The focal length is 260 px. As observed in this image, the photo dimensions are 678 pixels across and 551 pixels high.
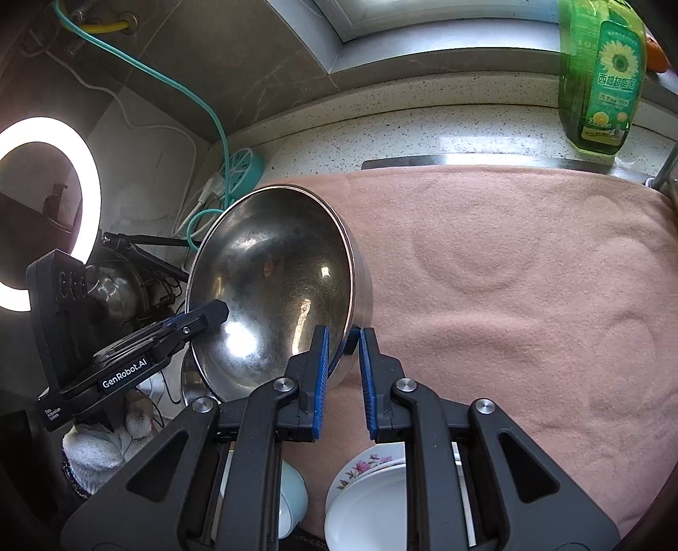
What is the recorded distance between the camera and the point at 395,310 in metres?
0.217

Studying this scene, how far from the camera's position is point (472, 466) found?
52mm

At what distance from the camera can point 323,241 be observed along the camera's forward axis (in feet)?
0.576

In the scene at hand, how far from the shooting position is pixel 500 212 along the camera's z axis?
0.194 metres

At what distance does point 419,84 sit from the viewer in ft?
0.872

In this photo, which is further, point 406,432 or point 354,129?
point 354,129

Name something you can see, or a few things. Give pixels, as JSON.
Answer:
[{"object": "pale blue bowl", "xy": [293, 499]}, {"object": "ring light", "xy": [46, 211]}]

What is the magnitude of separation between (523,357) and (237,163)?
20.11 inches

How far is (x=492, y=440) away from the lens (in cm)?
5.0

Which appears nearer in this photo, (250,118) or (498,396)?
(498,396)

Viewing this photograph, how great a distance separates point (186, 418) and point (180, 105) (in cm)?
56.0

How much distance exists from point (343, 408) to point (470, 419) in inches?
6.84

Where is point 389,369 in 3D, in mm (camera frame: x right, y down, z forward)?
(18, 37, 90)

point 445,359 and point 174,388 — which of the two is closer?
point 445,359

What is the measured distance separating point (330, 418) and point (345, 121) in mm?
407

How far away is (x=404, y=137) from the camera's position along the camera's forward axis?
307 millimetres

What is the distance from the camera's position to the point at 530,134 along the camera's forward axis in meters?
0.221

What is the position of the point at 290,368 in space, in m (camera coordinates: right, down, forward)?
(-0.018, 0.037, 0.092)
